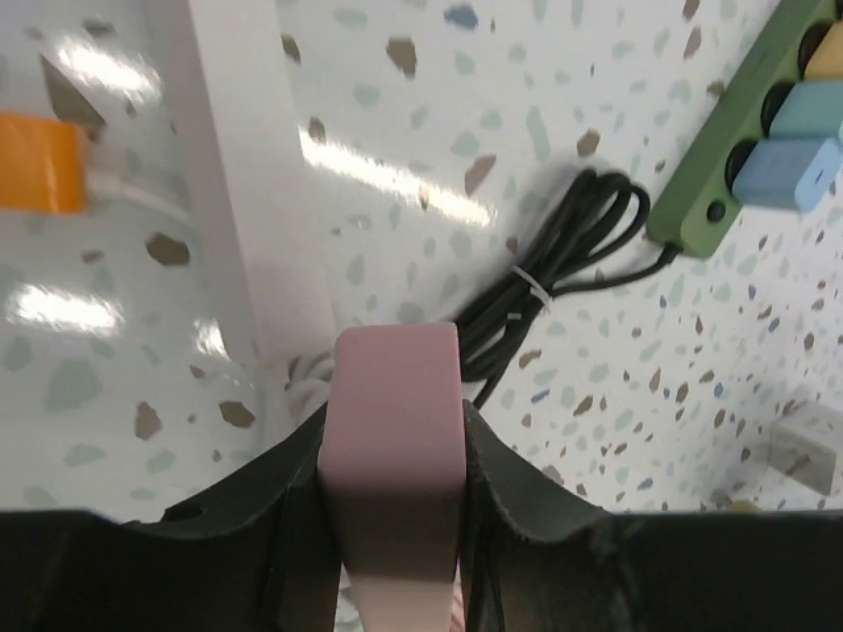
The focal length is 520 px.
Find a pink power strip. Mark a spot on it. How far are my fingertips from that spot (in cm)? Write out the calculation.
Where the fingertips would meet: pixel (401, 405), depth ≈ 14.8 cm
Pink power strip: pixel (393, 444), depth ≈ 9.7 cm
Forward = object depth − fingertip depth = 9.7 − 14.8 = -5.1 cm
Right of the fingertips ≈ 0.1 cm
Down from the fingertips ≈ -0.1 cm
Distance = √(forward² + right² + down²) = √((-5.1)² + 0.1² + (-0.1)²) = 5.1 cm
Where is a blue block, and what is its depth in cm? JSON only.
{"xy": [788, 174], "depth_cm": 31.0}
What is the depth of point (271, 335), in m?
0.204
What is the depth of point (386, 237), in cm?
27.9
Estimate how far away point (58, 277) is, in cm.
21.9
